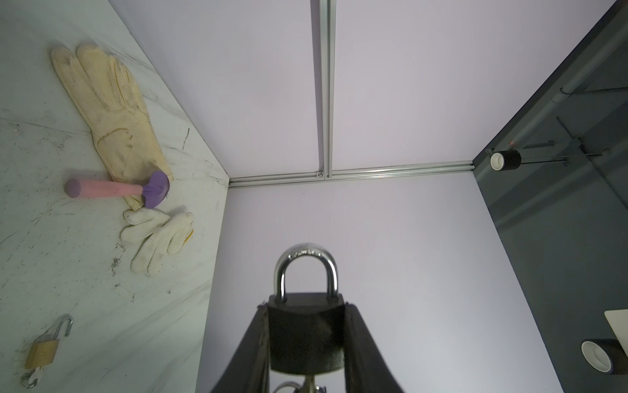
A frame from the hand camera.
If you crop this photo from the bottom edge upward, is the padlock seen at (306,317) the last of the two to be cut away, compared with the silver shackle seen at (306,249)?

no

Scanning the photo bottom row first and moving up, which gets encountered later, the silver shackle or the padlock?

the silver shackle

